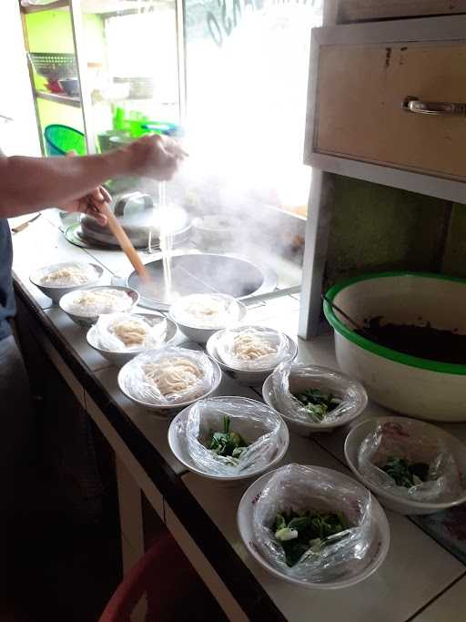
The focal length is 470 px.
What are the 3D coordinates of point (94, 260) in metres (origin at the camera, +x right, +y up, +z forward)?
(-0.53, 0.20, 1.82)

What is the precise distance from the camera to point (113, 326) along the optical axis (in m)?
1.22

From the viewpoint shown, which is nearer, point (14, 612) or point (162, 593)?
point (162, 593)

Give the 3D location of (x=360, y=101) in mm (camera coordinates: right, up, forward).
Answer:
(251, 410, 928)

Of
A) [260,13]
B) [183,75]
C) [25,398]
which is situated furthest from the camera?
[183,75]

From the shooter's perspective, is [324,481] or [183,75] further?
[183,75]

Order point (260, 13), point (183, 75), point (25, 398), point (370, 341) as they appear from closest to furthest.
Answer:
point (370, 341) → point (25, 398) → point (260, 13) → point (183, 75)

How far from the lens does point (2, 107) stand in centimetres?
337

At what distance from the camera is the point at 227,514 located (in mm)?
779

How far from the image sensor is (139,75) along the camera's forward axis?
2877mm

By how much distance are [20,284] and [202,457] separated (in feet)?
3.53

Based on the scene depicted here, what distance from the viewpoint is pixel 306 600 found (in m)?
0.65

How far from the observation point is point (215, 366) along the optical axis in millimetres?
1069

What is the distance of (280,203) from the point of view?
2008mm

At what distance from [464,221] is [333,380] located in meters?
0.59

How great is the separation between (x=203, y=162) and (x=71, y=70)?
4.15 feet

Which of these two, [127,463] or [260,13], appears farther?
[260,13]

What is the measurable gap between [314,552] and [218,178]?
1804 mm

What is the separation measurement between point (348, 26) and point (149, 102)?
85.1 inches

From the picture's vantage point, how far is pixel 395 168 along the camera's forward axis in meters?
0.90

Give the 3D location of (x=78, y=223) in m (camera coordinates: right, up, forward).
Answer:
(-0.71, 0.40, 2.18)

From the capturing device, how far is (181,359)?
109cm

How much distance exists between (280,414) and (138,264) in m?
0.87
